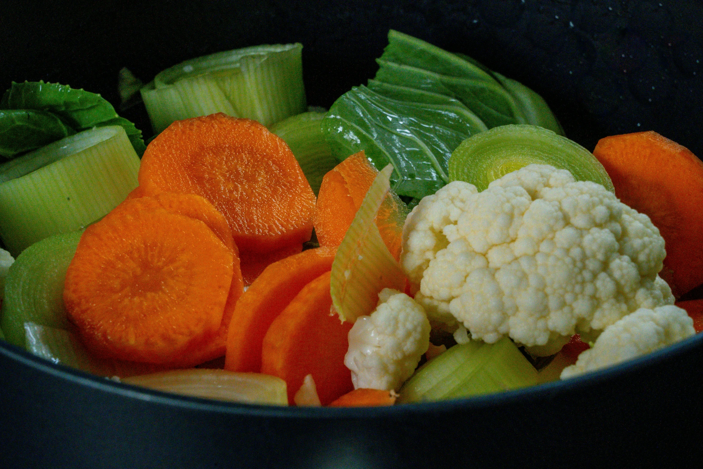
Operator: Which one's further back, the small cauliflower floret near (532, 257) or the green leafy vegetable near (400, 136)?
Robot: the green leafy vegetable
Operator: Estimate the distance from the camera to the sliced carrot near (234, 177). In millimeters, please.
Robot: 211 millimetres
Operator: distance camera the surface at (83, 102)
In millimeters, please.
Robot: 224 millimetres
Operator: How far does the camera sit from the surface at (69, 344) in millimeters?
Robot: 173 millimetres
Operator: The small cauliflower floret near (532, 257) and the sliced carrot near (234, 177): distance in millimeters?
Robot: 80 millimetres
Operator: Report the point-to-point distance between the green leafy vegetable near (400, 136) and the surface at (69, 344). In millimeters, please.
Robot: 105 millimetres
